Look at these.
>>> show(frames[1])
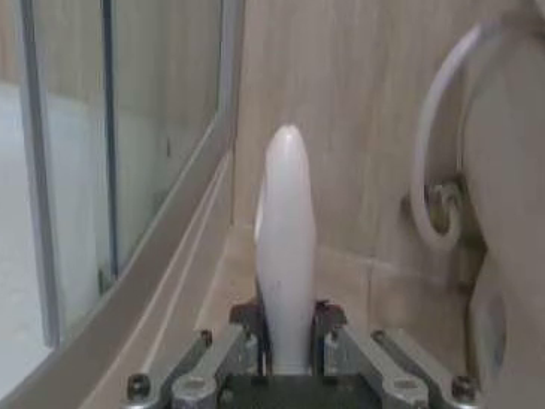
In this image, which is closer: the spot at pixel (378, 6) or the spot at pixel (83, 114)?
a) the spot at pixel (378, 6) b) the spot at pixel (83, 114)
b
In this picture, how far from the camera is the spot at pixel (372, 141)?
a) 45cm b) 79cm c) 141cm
b
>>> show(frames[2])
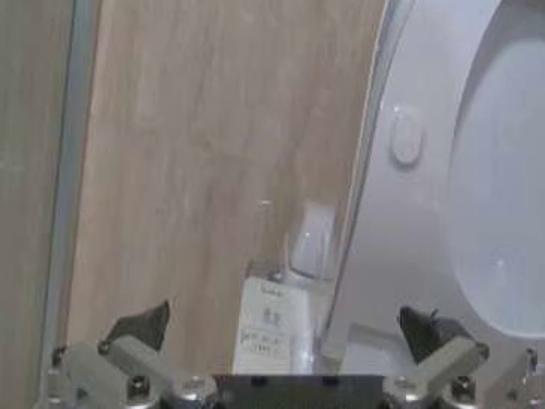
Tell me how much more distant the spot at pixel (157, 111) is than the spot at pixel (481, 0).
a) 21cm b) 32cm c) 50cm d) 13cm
b
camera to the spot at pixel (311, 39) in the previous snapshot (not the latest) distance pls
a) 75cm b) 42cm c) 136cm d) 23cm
a
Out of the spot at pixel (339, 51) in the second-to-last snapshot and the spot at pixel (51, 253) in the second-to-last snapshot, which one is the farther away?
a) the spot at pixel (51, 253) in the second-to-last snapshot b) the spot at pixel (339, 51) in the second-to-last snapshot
b
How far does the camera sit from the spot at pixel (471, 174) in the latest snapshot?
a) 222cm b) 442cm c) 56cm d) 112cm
c
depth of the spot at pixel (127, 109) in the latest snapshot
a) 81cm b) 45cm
a
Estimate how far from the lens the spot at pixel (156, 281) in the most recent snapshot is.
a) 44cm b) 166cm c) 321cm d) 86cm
d
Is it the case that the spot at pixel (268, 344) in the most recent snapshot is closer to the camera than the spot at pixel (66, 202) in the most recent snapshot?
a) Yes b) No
a
